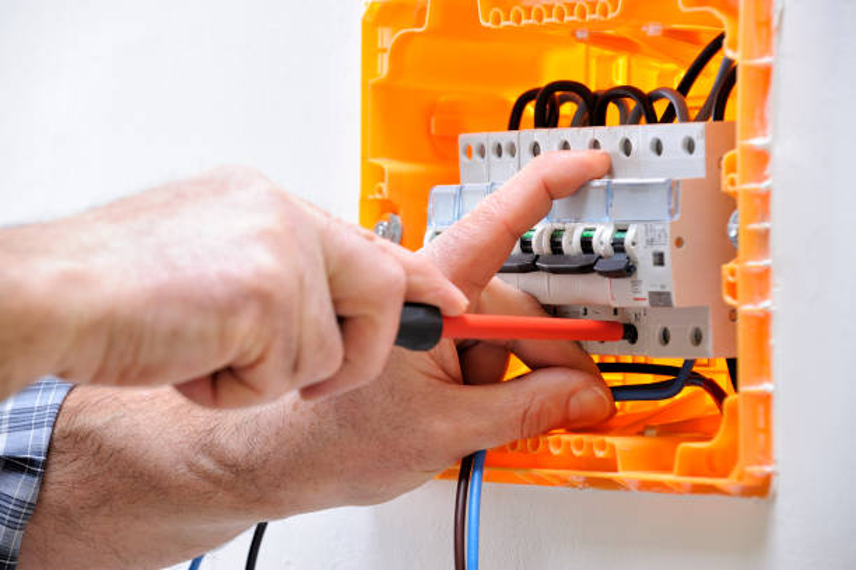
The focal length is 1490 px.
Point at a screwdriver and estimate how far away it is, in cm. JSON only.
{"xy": [500, 328], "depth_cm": 64.1}
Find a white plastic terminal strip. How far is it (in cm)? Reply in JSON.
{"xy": [613, 140], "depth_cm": 73.3}
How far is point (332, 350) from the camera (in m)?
0.577
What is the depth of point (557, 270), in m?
0.732
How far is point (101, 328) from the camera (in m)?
0.522
